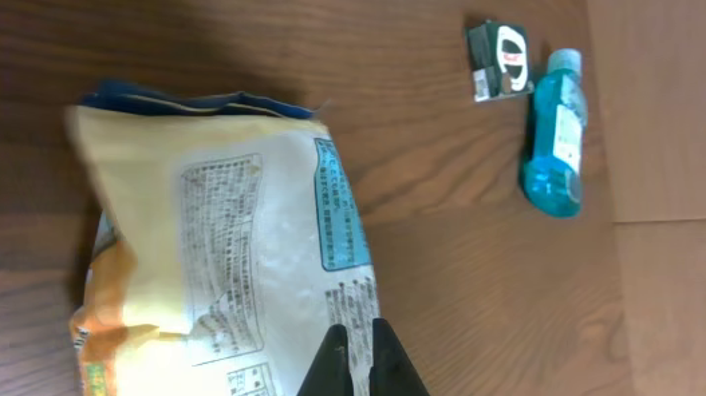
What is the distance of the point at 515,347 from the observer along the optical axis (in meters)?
0.386

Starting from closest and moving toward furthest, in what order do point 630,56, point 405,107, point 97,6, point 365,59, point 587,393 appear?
point 97,6, point 365,59, point 405,107, point 587,393, point 630,56

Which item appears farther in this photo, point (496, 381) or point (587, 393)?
point (587, 393)

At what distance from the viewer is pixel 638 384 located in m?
0.600

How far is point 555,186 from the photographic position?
413 millimetres

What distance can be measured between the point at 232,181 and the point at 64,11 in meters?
0.095

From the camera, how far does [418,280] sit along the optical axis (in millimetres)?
303

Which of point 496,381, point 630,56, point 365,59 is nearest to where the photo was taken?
point 365,59

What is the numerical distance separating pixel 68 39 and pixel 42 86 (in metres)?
0.022

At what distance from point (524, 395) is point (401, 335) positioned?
18.5 centimetres

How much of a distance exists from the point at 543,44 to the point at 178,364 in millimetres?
501

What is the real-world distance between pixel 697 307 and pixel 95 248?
26.76 inches

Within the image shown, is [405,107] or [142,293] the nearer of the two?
[142,293]

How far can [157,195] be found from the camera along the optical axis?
0.532 feet

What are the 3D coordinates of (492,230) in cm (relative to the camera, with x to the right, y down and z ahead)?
(12.0, 2.8, 37.7)

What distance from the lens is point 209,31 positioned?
211mm

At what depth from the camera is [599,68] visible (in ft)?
2.017

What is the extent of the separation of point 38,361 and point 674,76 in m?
0.702

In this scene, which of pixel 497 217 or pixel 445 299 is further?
pixel 497 217

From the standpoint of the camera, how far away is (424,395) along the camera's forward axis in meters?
0.065

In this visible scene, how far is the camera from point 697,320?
558 millimetres

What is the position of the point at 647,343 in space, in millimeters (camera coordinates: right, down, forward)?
(403, 199, 591)

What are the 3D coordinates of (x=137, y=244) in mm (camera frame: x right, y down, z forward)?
(-79, 17, 157)
